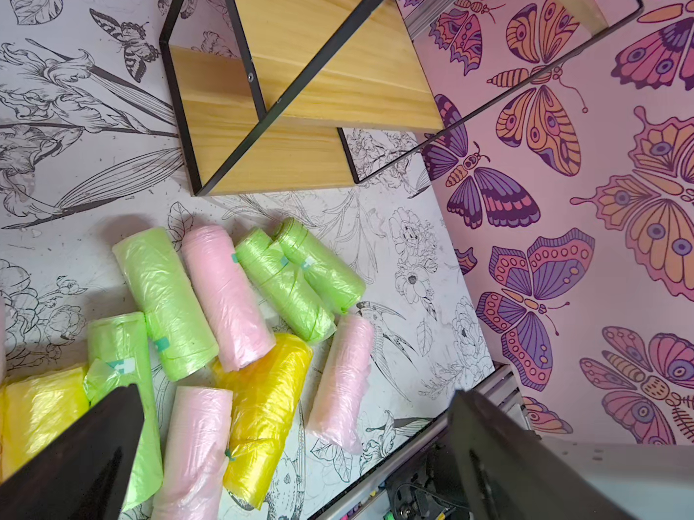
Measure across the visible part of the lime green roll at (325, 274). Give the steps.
True size ≈ 13.9 cm
Endpoints: (278, 229), (356, 303)
Apparent size = sqrt((356 - 278)^2 + (303 - 229)^2) = 108 px
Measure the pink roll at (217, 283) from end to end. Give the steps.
True size ≈ 13.9 cm
Endpoints: (194, 230), (252, 361)
Apparent size = sqrt((252 - 194)^2 + (361 - 230)^2) = 143 px
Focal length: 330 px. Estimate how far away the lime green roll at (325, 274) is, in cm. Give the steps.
Distance = focal length * true size / apparent size = 330 * 13.9 / 108 = 42.5 cm
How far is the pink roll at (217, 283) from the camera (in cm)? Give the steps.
Distance = focal length * true size / apparent size = 330 * 13.9 / 143 = 32.1 cm
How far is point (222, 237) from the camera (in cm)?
35.6
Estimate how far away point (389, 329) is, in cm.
51.7
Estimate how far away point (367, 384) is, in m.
0.421
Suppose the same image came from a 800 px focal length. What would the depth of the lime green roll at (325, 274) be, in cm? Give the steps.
Distance = focal length * true size / apparent size = 800 * 13.9 / 108 = 103.0 cm
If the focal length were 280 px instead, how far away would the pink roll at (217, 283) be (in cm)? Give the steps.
Distance = focal length * true size / apparent size = 280 * 13.9 / 143 = 27.2 cm
